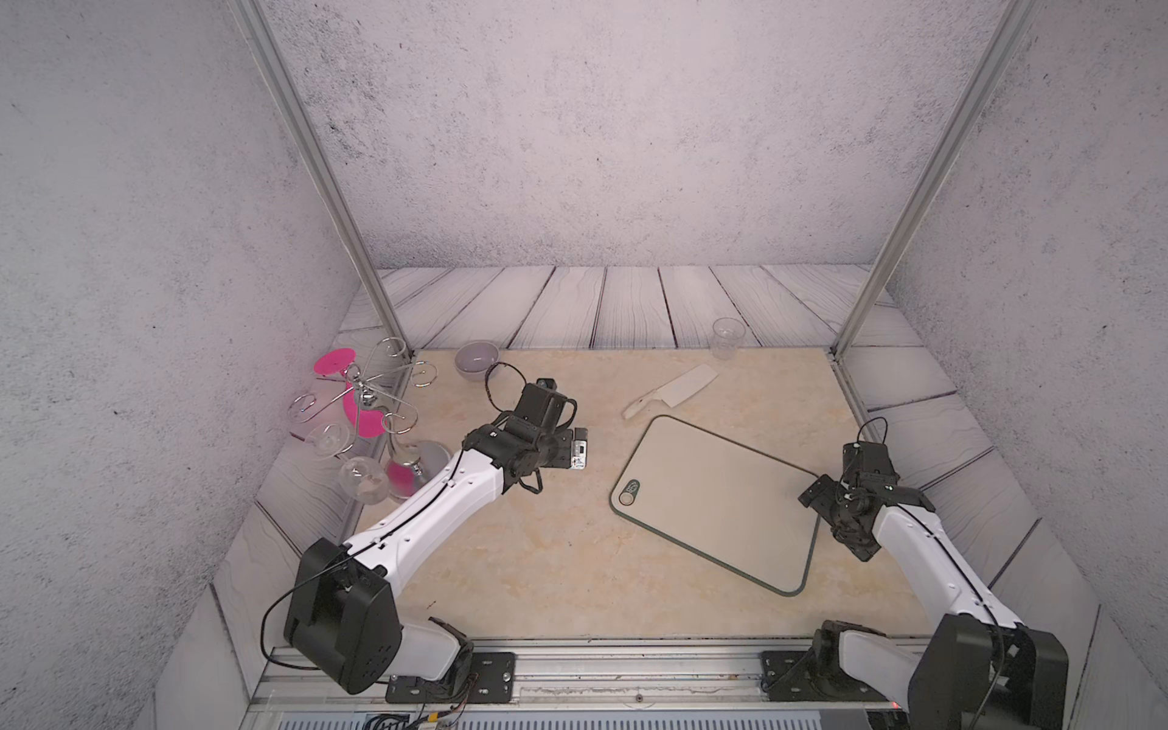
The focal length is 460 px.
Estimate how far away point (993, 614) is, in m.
0.429
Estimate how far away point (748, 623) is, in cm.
80.4
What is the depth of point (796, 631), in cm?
80.0
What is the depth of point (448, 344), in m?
1.264
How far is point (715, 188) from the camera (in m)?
0.946
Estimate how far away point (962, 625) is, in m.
0.413
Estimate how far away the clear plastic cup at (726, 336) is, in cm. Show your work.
Physical size ~ 11.4 cm
Endpoints: (718, 357), (733, 315)
Size in the image = sqrt((733 - 718)**2 + (357 - 315)**2) = 45 px
Distance = focal length * physical size / size in the image = 460 * 11.4 / 45 = 116.5 cm
